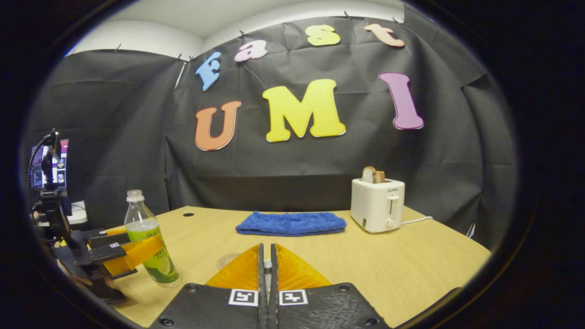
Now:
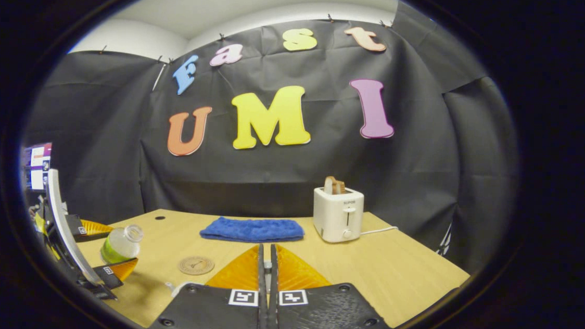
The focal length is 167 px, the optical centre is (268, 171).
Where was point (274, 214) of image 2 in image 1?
[311, 207]
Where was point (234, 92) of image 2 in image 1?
[264, 86]
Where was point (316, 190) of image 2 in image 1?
[355, 181]
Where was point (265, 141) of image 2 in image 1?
[300, 134]
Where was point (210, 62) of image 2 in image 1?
[234, 58]
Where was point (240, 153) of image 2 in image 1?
[273, 146]
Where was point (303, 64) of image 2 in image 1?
[330, 59]
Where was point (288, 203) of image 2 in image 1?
[324, 196]
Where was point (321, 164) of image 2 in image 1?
[358, 156]
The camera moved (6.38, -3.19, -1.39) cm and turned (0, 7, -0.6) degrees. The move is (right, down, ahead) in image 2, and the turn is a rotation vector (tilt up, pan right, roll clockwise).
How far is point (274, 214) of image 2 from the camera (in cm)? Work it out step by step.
In image 1: (311, 207)
Lens distortion: too large to triangulate
Estimated depth ≈ 68.7 cm
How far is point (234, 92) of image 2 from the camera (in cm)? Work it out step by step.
In image 1: (264, 86)
Lens distortion: too large to triangulate
Estimated depth ≈ 75.1 cm
